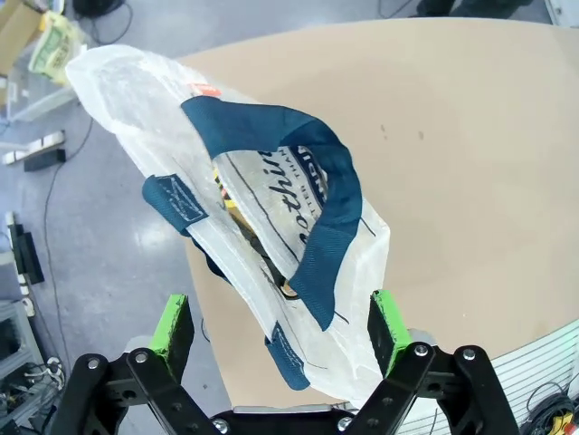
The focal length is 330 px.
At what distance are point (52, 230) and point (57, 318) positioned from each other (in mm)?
517

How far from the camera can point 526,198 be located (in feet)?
1.460

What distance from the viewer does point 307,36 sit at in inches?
17.02

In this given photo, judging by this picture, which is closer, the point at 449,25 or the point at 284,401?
the point at 449,25

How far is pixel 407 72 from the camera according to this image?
0.433 metres

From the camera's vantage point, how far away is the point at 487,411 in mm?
71

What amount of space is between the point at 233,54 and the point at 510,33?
0.479 meters

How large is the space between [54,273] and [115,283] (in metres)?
0.426

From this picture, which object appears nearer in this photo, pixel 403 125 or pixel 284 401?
pixel 403 125

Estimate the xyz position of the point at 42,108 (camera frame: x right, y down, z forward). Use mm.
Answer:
(-1279, -587, 1280)

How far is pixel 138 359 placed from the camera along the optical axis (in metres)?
0.099

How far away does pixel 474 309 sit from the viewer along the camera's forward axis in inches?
18.57

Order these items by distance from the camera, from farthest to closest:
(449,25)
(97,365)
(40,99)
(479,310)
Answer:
1. (40,99)
2. (479,310)
3. (449,25)
4. (97,365)

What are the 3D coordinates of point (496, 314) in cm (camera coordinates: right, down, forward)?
(35.7, 16.0, 47.1)

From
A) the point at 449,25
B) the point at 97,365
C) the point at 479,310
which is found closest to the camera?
the point at 97,365

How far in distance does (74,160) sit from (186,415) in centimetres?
169.1

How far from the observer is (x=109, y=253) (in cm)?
141.7

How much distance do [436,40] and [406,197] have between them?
0.258m

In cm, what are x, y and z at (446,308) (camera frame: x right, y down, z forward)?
(25.3, 13.9, 47.3)

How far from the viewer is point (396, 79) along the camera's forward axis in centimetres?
43.5

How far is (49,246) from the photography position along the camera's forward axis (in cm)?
143.3

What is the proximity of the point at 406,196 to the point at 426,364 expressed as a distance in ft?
1.277

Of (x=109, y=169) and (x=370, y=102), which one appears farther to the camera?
(x=109, y=169)
